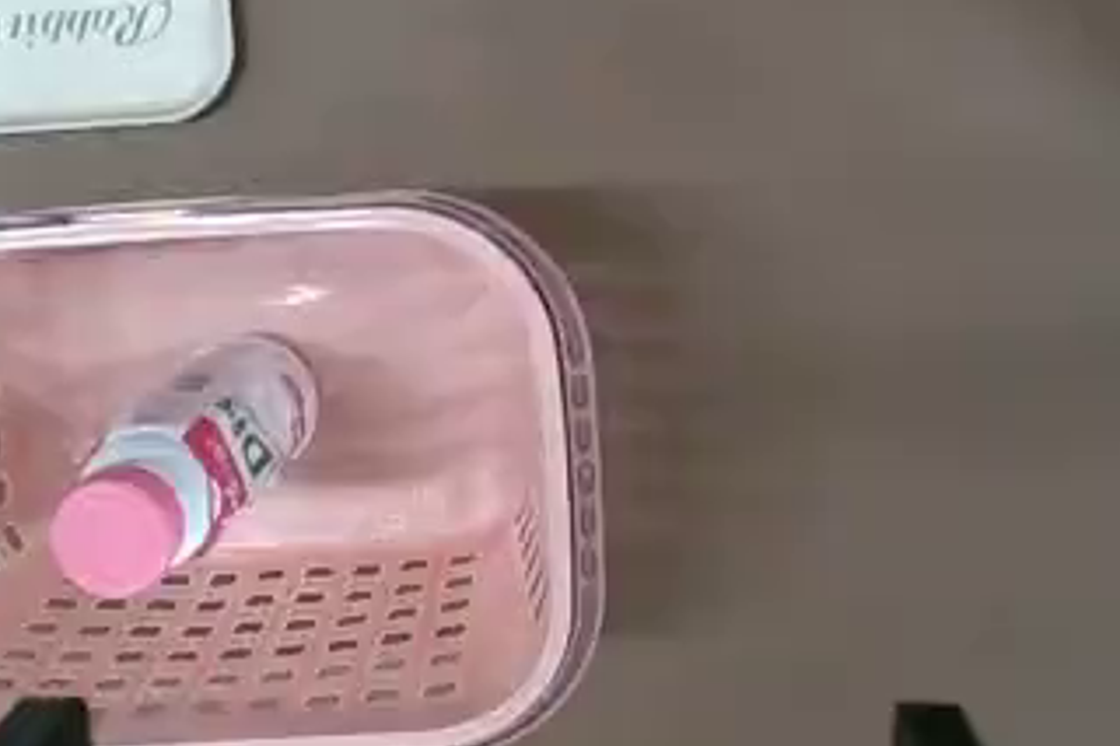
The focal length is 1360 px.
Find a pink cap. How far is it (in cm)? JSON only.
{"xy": [120, 523], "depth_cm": 43.3}
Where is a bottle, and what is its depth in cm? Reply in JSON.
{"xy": [204, 439], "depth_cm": 48.2}
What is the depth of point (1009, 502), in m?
0.642
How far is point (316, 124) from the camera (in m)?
0.617
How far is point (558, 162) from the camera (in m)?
0.620
